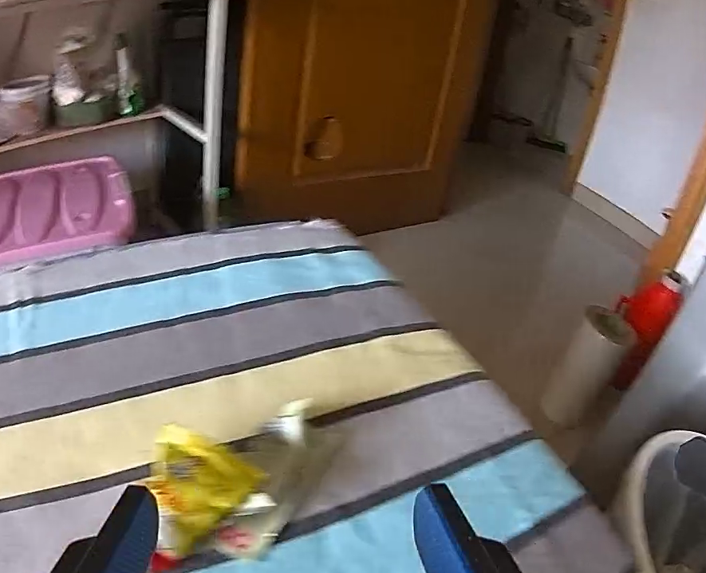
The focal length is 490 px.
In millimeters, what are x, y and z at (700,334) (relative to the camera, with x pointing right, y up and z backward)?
(524, -45, -598)

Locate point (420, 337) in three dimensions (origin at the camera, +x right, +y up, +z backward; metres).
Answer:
(0.044, -0.033, -0.319)

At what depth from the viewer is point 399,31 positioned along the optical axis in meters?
1.173

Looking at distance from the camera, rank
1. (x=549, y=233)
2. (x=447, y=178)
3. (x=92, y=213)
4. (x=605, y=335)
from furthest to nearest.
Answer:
(x=549, y=233) > (x=447, y=178) > (x=605, y=335) > (x=92, y=213)

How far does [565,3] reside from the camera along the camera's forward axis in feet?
9.425

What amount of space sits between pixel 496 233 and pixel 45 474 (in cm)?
176.0

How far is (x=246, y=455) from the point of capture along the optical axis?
0.690 ft

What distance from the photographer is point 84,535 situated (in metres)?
0.165

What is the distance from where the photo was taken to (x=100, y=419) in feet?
0.711

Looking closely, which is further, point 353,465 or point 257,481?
point 353,465

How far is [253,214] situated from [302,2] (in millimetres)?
545

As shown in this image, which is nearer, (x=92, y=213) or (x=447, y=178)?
(x=92, y=213)

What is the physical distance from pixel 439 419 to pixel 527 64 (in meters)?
3.345

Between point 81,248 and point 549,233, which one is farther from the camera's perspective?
point 549,233

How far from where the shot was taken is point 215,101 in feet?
2.870

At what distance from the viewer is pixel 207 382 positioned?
0.829 ft

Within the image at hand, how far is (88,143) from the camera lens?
1.028 m

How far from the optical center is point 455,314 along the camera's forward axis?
1281 millimetres

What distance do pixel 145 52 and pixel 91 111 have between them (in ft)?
0.804

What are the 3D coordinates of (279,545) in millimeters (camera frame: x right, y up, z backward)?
(-29, -108, -184)

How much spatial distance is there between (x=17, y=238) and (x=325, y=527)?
73.1cm

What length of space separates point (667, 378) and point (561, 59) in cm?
327.0

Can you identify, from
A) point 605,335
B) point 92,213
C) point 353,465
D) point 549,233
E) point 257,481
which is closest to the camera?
point 257,481
